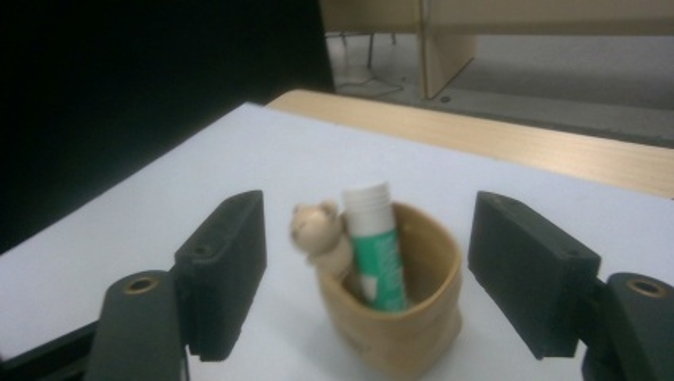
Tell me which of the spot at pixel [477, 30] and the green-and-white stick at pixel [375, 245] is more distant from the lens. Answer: The spot at pixel [477, 30].
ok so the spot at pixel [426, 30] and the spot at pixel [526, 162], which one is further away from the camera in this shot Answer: The spot at pixel [426, 30].
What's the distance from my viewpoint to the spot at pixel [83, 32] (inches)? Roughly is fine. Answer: 28 inches.
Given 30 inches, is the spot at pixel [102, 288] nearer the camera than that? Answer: Yes.
